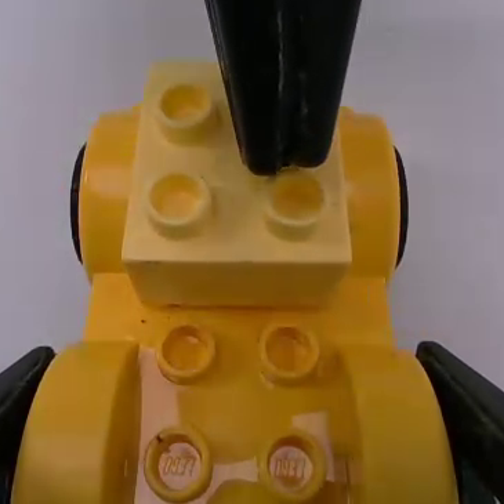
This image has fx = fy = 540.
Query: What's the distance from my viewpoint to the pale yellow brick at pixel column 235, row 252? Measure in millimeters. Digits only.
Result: 80
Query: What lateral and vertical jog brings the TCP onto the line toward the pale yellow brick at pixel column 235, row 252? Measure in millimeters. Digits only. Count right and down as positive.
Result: [0, -28]
